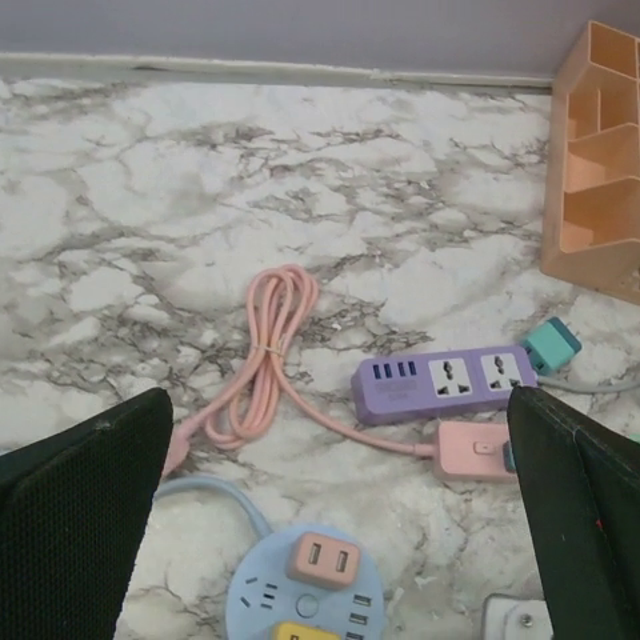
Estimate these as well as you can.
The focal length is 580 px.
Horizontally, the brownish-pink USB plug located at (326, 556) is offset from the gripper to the left.
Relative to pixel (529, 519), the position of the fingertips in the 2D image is higher.
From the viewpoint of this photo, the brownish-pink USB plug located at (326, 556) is 0.363 m away.
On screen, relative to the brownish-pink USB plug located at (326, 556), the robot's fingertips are higher.
